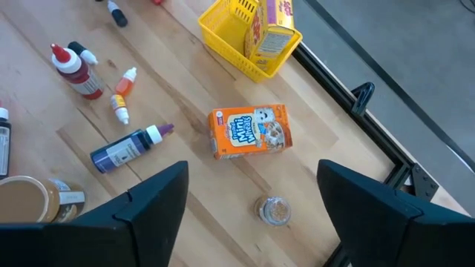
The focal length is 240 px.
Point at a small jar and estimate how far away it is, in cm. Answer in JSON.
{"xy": [272, 207], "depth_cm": 33.7}
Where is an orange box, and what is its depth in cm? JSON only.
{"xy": [249, 128], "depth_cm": 37.4}
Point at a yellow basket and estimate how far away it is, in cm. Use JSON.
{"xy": [225, 21], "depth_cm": 45.5}
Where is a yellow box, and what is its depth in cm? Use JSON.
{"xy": [271, 30], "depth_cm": 33.2}
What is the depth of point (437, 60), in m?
1.770
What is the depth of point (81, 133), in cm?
36.1
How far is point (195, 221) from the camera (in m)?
0.364
